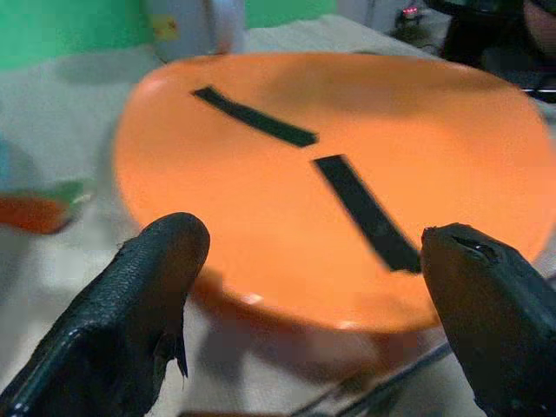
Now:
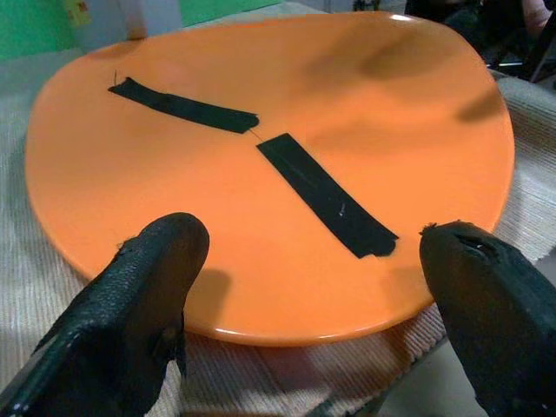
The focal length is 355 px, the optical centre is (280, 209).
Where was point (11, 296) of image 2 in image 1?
[83, 258]
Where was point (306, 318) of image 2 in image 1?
[342, 304]
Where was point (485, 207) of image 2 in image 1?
[512, 227]
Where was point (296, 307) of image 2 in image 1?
[334, 295]
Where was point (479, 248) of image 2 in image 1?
on the gripper
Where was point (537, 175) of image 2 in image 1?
out of view
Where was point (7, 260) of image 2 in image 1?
[79, 227]
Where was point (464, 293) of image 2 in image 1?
on the gripper
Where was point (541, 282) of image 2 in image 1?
on the gripper
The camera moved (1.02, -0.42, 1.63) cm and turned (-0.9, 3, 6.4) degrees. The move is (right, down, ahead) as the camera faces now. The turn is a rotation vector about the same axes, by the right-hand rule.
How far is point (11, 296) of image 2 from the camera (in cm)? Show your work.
Same point in image 1: (83, 258)
Lens distortion: small
Corrected for the turn = (83, 258) rotated by (0.9, -3, -6.4) degrees = (65, 277)
Shift in x = 65 − 11 = 54 px
Pixels from centre = 65 − 280 = -215 px
Depth = (focal length × move right − pixels from centre × move ahead) / shift = (355 × 1.02 − (-215) × 1.63) / 54 = (362.1 − (-350.45)) / 54 = 712.55 / 54 = 13.2 cm
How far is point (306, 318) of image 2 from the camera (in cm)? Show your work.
Same point in image 1: (342, 304)
Lens distortion: small
Corrected for the turn = (342, 304) rotated by (0.9, -3, -6.4) degrees = (333, 291)
Shift in x = 333 − 306 = 27 px
Pixels from centre = 333 − 280 = 53 px
Depth = (focal length × move right − pixels from centre × move ahead) / shift = (355 × 1.02 − 53 × 1.63) / 27 = (362.1 − 86.39) / 27 = 275.71 / 27 = 10.2 cm
